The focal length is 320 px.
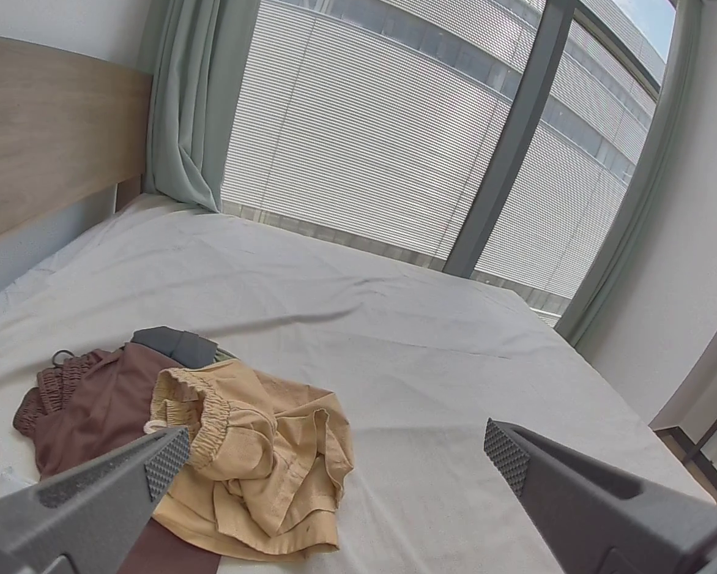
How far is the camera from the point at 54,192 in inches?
21.49

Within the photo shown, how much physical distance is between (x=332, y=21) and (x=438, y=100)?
584 millimetres

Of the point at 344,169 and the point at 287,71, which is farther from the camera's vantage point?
the point at 344,169

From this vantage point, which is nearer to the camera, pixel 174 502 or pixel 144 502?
pixel 144 502

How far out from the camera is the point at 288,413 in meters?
0.458

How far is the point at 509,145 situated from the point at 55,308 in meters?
1.826

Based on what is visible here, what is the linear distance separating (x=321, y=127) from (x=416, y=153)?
1.518 ft

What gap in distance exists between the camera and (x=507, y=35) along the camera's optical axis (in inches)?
48.16

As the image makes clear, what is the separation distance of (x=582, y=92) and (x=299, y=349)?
75.93 inches

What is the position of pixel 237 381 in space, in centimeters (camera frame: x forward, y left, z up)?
(40.5, 16.3, -13.1)

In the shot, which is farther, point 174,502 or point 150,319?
point 150,319

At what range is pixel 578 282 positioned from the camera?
1.913m

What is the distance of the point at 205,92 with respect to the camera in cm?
95.0

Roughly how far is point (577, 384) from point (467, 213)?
0.999m

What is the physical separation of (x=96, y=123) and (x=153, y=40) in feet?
1.462

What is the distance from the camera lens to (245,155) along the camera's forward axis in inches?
47.40

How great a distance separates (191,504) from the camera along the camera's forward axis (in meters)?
0.285

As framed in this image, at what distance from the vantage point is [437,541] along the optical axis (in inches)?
15.42

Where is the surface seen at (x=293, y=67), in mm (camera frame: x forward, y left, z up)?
(1090, 247, 888)

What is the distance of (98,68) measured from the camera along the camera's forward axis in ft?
1.865

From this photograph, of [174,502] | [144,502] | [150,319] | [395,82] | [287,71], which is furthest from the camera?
[395,82]

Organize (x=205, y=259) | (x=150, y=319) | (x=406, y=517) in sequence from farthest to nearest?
(x=205, y=259) → (x=150, y=319) → (x=406, y=517)

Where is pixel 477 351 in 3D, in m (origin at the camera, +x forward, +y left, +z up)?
(0.960, -0.373, -0.202)
